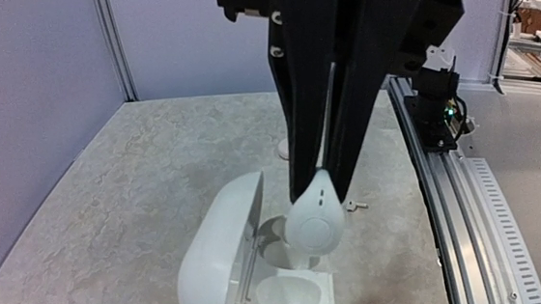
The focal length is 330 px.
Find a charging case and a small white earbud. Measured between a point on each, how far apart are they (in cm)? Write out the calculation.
Charging case: pixel (242, 294), depth ≈ 7.6 cm
Small white earbud: pixel (316, 219), depth ≈ 8.3 cm
Difference across the image ≈ 2.6 cm
Depth difference = 8.3 − 7.6 = 0.7 cm
Distance = √(difference across the image² + depth difference²) = √(2.6² + 0.7²) = 2.7 cm
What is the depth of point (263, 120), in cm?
69.3
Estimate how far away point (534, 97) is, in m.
0.686
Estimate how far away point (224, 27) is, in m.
0.760
